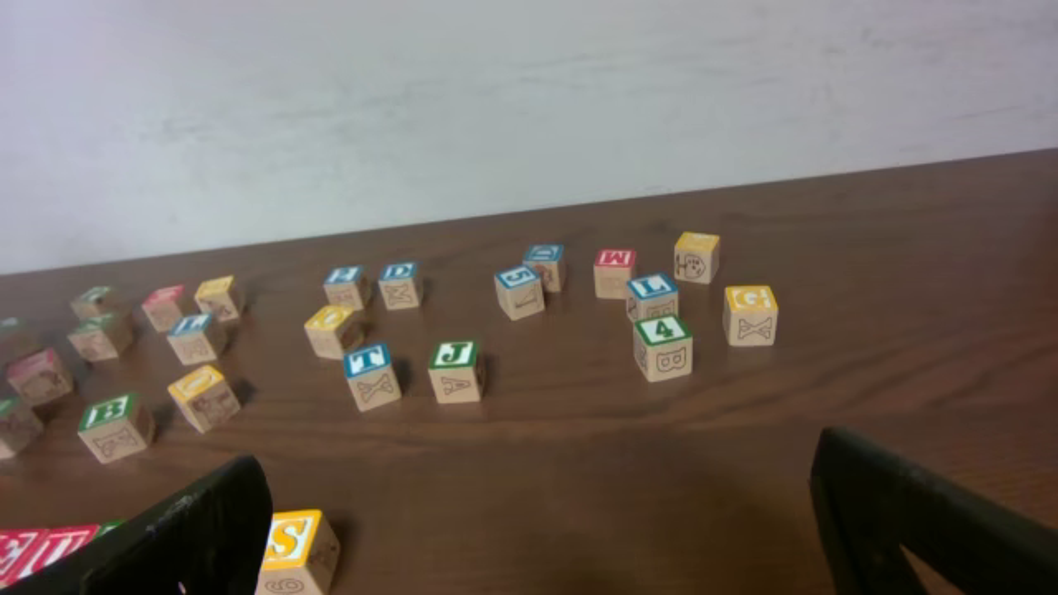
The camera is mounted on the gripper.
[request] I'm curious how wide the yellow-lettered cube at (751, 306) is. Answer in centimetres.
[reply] About 3.3 cm.
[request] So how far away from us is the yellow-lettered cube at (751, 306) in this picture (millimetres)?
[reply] About 356 mm.
